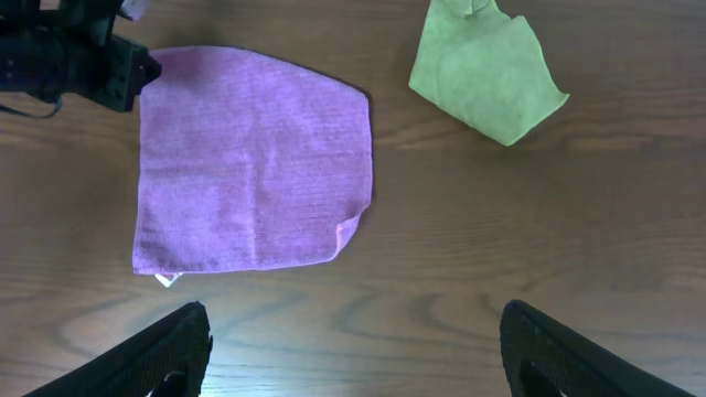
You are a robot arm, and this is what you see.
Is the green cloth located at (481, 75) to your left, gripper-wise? nope
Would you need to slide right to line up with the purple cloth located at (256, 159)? nope
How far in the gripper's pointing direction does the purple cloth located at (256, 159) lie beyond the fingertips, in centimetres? 35.7 centimetres from the fingertips.
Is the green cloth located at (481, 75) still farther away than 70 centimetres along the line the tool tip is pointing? nope
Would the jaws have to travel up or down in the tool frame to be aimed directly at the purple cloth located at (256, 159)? Shift down.
